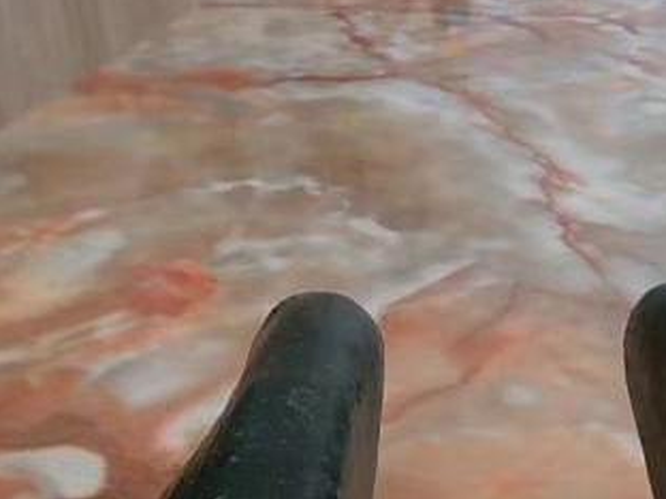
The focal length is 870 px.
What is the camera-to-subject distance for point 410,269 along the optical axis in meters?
0.357

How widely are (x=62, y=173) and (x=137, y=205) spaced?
6.3cm

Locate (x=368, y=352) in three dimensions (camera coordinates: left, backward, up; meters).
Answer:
(-0.004, -0.093, -0.011)

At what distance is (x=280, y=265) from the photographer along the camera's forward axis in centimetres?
36.7

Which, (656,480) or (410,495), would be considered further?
(410,495)

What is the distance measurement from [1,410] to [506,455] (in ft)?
0.536

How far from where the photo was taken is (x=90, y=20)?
1145 millimetres

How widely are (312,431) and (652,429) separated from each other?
0.046 meters

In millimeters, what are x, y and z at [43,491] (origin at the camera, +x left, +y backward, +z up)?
(82, -255, -70)

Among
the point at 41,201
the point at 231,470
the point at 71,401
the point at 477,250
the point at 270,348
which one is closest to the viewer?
the point at 231,470

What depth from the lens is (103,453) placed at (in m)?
0.268

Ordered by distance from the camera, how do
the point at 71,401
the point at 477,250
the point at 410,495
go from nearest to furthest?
the point at 410,495, the point at 71,401, the point at 477,250

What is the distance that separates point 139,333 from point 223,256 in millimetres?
62

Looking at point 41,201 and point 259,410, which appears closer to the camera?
point 259,410

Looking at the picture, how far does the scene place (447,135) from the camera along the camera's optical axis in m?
0.497

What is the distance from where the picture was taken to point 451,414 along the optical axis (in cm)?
27.3

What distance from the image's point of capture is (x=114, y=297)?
0.351m

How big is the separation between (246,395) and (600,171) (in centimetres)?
39.4

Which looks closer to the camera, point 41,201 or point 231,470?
point 231,470

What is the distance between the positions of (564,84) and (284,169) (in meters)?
0.230

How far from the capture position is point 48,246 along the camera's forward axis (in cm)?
39.4

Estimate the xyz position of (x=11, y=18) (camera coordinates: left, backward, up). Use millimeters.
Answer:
(407, -1176, 296)

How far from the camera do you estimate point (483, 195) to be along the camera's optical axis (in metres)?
0.422
